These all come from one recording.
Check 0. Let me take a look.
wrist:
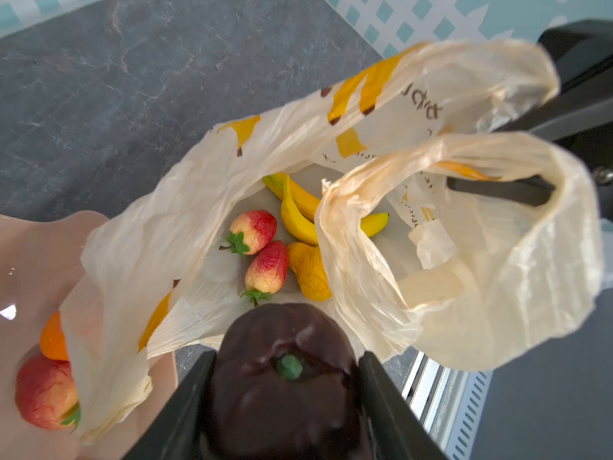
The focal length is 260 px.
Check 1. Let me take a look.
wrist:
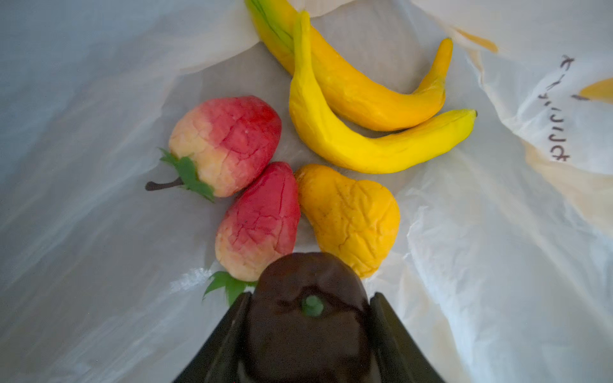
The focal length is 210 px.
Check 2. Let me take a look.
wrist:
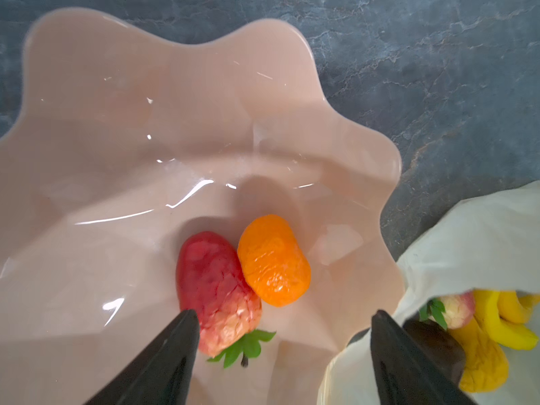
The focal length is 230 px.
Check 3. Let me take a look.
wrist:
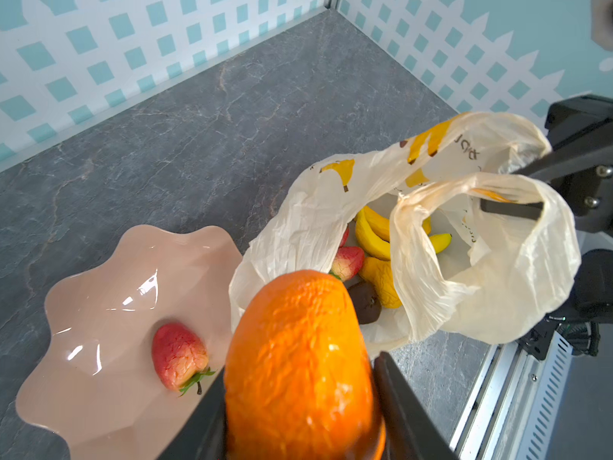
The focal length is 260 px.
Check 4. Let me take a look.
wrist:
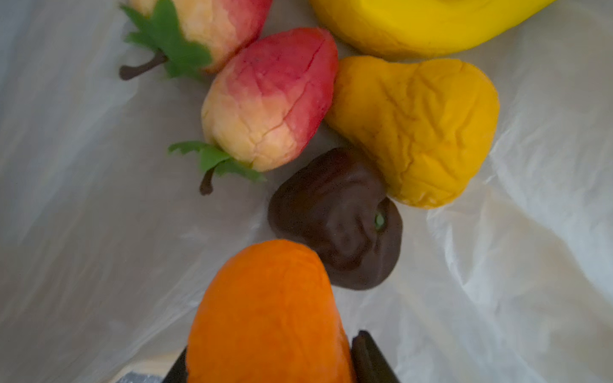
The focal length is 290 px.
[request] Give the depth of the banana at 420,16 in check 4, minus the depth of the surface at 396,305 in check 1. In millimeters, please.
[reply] -75mm
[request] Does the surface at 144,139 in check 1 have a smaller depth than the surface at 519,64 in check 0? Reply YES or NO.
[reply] NO
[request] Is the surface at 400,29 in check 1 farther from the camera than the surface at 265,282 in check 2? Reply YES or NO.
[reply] YES
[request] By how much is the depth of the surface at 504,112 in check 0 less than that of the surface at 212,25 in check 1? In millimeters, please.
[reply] 36mm
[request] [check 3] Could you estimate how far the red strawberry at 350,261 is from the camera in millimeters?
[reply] Roughly 376mm
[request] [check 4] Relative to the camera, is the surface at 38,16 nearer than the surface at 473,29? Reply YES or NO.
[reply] YES
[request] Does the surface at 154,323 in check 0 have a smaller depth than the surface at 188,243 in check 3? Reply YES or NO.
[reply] YES
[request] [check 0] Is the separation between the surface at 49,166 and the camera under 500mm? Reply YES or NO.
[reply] YES
